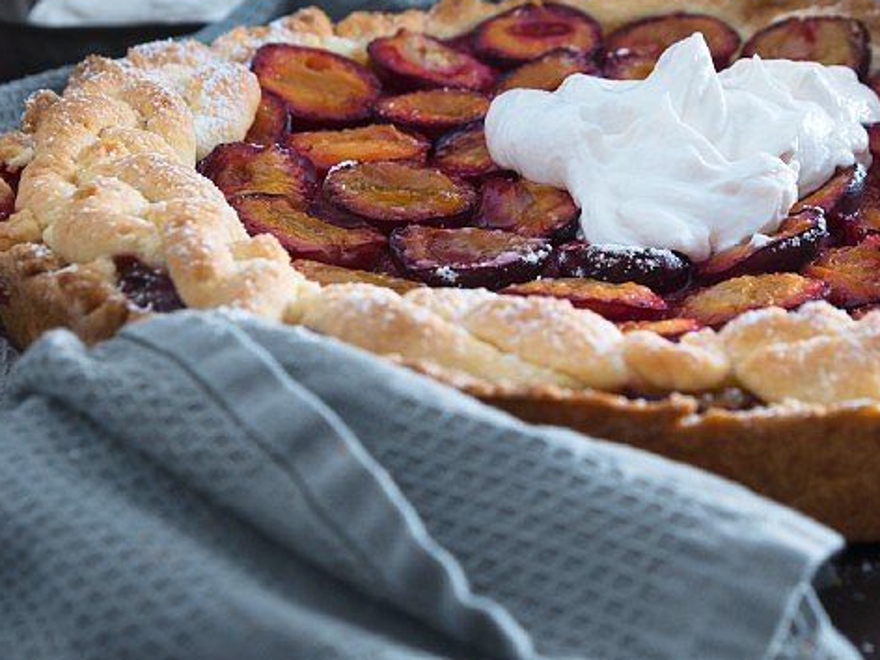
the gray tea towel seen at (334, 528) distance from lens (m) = 0.515
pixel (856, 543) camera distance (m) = 0.560
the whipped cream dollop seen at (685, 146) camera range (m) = 0.628
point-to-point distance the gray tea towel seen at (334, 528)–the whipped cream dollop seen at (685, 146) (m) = 0.146
